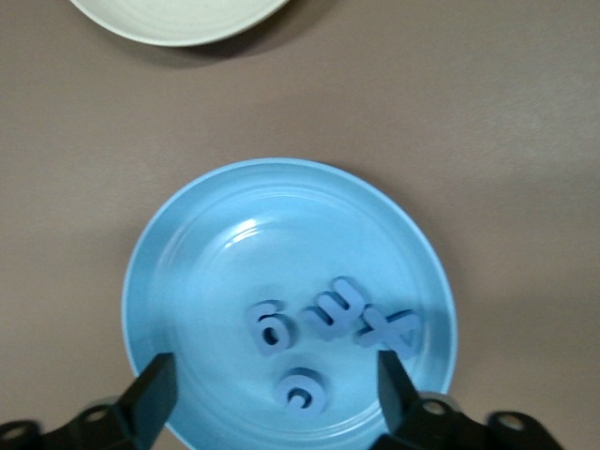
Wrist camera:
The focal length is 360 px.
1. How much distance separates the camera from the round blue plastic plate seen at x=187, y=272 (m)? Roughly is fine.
0.23 metres
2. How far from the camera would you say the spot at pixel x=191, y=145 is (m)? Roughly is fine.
0.23 metres
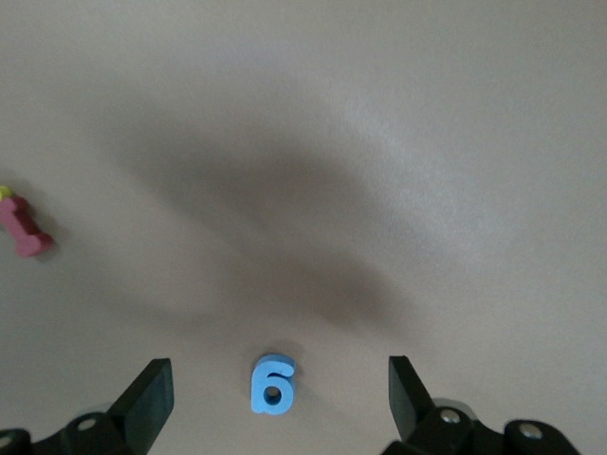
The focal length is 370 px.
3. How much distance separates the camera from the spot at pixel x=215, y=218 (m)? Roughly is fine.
0.19 metres
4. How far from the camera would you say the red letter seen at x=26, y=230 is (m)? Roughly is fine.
0.19 metres
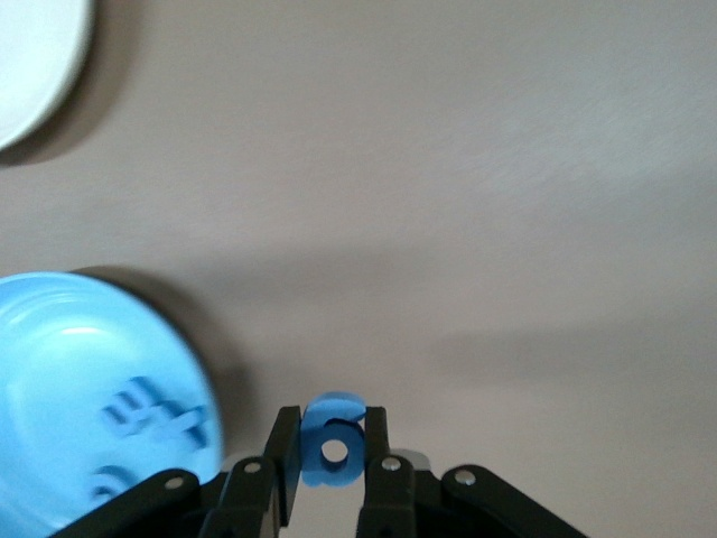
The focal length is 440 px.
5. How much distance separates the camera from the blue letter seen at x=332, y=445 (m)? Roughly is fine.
0.15 metres
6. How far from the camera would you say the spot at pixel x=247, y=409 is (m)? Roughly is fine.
0.27 metres
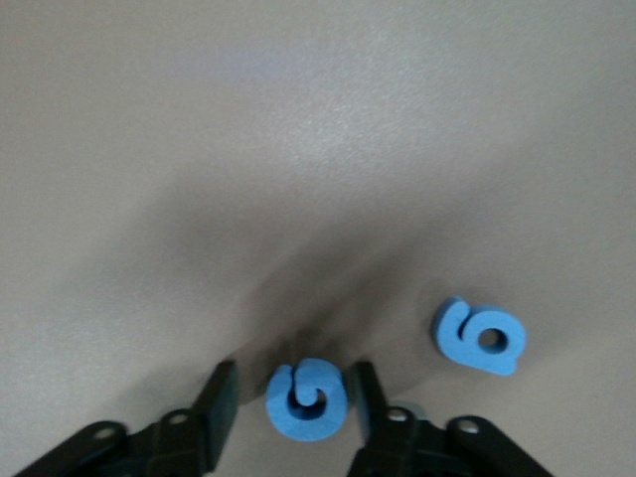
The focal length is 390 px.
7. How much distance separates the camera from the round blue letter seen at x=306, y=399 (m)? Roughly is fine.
0.15 metres
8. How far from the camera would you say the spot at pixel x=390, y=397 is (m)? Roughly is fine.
0.15 metres
